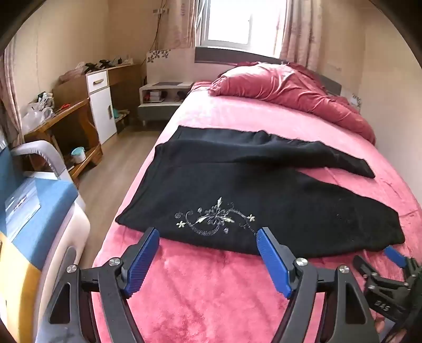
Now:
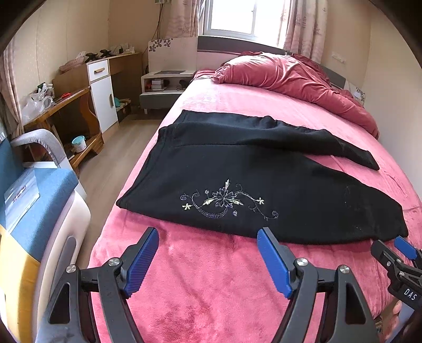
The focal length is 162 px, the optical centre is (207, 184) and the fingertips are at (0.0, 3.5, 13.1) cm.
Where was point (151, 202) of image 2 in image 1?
[148, 220]
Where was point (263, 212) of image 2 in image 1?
[254, 229]
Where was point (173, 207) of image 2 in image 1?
[168, 225]
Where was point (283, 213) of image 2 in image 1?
[274, 228]
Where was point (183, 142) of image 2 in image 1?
[179, 161]
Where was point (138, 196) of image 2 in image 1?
[136, 213]
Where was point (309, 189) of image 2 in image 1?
[301, 204]
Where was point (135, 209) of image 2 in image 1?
[133, 226]
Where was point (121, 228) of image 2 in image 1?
[121, 243]
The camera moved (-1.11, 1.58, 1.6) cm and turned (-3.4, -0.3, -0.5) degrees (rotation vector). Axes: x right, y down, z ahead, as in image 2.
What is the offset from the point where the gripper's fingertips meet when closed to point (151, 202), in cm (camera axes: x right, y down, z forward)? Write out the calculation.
Same point in image 1: (148, 220)
Lens distortion: small
Without the rotation = (148, 220) rotated by (3.4, 0.3, 0.5) degrees = (149, 209)
Shift in y = 209 - 202 = 7 px, too small to triangulate
Estimated depth ≈ 24.6 cm
Right of the camera ≈ -8.9 cm
Down from the camera ≈ 3.0 cm
From the fingertips = (right, down, depth) - fingertips = (-8.9, 3.0, 24.6) - (0.0, 3.5, 13.1) = (-8.9, -0.5, 11.5) cm
If I closed now, would that point be between the fingertips? no
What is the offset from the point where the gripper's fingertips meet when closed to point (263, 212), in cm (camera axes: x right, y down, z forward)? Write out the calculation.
Same point in image 1: (254, 229)
Lens distortion: small
Without the rotation = (254, 229) rotated by (3.4, 0.3, 0.5) degrees = (254, 219)
Shift in x = 254 - 263 = -9 px, too small to triangulate
Estimated depth ≈ 24.4 cm
Right of the camera ≈ 9.0 cm
Down from the camera ≈ 4.5 cm
From the fingertips = (right, down, depth) - fingertips = (9.0, 4.5, 24.4) - (0.0, 3.5, 13.1) = (9.0, 1.0, 11.3) cm
If I closed now, would that point be between the fingertips? no
